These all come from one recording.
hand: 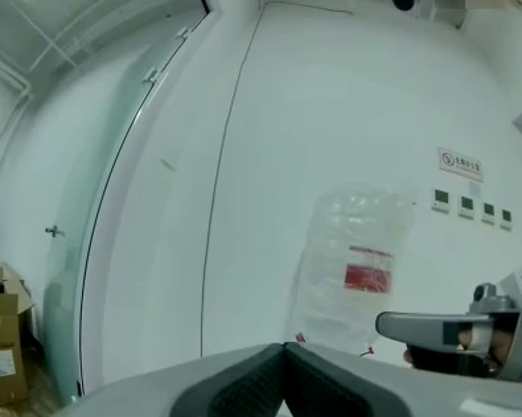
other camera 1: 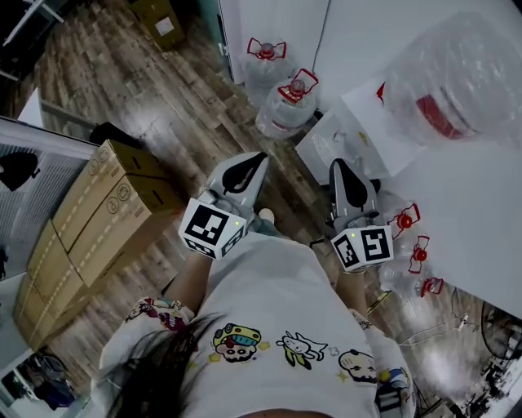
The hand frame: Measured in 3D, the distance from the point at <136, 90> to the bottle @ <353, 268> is 105.7 cm.
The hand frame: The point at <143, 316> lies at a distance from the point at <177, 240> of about 38.5 cm.
